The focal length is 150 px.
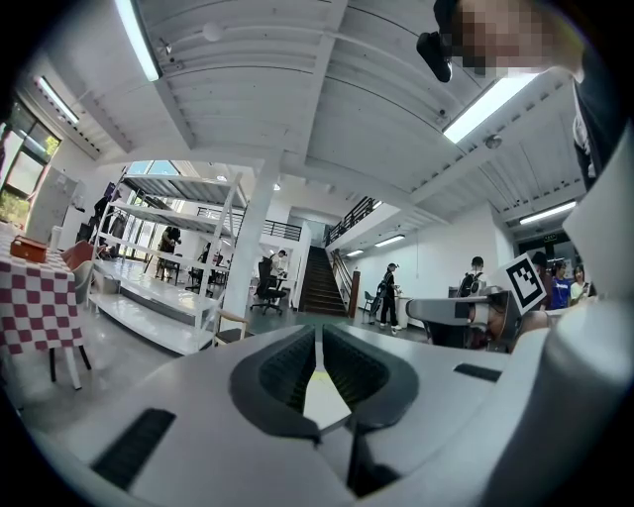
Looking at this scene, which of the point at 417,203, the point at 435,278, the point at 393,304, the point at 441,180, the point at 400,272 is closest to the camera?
the point at 441,180

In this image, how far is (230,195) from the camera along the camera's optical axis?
50.14 inches

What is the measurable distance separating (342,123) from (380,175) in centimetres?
108.9

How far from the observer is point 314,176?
2.13 m

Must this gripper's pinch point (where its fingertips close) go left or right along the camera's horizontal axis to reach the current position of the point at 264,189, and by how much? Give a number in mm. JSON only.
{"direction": "left", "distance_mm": 703}

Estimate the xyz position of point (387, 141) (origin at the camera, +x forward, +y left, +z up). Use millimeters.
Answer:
(1539, -904, 1416)

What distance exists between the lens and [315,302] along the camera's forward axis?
3821 millimetres

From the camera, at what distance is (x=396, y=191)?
7.689ft

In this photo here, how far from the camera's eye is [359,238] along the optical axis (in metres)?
4.33

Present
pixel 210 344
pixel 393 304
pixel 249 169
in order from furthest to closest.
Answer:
1. pixel 249 169
2. pixel 393 304
3. pixel 210 344

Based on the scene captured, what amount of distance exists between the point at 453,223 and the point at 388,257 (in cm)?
217.6

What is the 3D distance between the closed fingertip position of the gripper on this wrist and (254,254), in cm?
177.8

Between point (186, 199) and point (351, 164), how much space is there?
98.45 inches

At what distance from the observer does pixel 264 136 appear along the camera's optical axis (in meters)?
1.75

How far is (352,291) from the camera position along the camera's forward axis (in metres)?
3.82

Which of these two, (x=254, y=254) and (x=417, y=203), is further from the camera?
(x=417, y=203)

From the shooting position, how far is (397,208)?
8.746ft

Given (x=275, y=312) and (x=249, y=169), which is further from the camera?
(x=249, y=169)

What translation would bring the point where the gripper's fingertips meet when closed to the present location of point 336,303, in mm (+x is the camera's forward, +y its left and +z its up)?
(3871, -535, -1359)

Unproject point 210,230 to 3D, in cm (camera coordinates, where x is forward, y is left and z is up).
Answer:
(164.1, 132.8, 27.8)

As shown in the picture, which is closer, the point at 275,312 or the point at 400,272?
the point at 275,312

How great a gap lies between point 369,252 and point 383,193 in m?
3.46

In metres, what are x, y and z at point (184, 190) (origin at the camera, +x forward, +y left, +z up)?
(1.459, 1.674, 0.787)

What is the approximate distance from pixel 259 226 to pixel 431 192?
8.644 ft

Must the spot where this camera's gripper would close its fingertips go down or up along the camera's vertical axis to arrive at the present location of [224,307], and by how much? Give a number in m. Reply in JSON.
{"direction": "down", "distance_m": 0.566}

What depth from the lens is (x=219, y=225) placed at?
1212 millimetres

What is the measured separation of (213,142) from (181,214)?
1585mm
